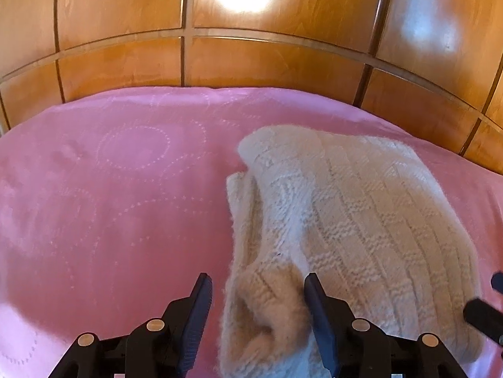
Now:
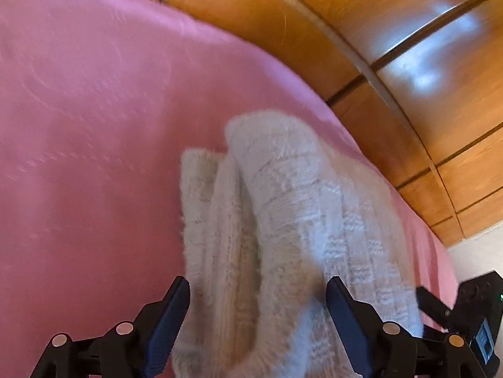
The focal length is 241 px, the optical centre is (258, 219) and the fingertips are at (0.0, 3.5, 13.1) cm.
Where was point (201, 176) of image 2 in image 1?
[240, 189]
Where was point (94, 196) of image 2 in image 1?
[170, 219]
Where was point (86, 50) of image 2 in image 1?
[141, 139]
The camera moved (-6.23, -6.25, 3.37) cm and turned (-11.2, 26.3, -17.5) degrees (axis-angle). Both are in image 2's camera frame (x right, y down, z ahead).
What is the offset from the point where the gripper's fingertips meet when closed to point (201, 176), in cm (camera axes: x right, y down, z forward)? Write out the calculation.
In image 1: (240, 189)
Lens distortion: small
Without the rotation = (240, 189) rotated by (11.2, -26.3, 17.5) degrees = (134, 107)
Disparity in y = 107 - 176 = -69 px
Pixels from centre = 107 - 219 = -112 px
Depth = (focal length * move down - pixels from centre * move ahead) / disparity = (241 * (-6.25) - (-112) * 3.37) / (-69) = (-1506.25 - (-377.44)) / (-69) = -1128.81 / (-69) = 16.4 cm
Right of the camera = (x - centre x) * depth / focal length = (201 - 258) * 16.4 / 241 = -3.9 cm
Down from the camera = (y - centre y) * depth / focal length = (176 - 219) * 16.4 / 241 = -2.9 cm
Offset = (right, down, depth) - fingertips = (-3.9, -2.9, 16.4) - (0.0, 3.5, 13.1) = (-3.9, -6.4, 3.3) cm
Would the fingertips close on that exact spot? no
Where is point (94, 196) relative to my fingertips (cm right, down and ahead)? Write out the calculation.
In image 1: (170, 219)
Lens distortion: significant, but it mostly cancels in the depth
Without the rotation = (170, 219) rotated by (11.2, -26.3, 17.5) degrees = (15, 103)
Disparity in y = 103 - 196 = -93 px
Pixels from centre = 103 - 219 = -116 px
Depth = (focal length * move down - pixels from centre * move ahead) / disparity = (241 * (-6.25) - (-116) * 3.37) / (-93) = (-1506.25 - (-390.92)) / (-93) = -1115.33 / (-93) = 12.0 cm
Right of the camera ≈ -9.8 cm
Down from the camera ≈ -1.4 cm
Offset = (right, down, depth) - fingertips = (-9.8, -1.4, 12.0) - (0.0, 3.5, 13.1) = (-9.8, -4.9, -1.1) cm
Would the fingertips close on that exact spot? no
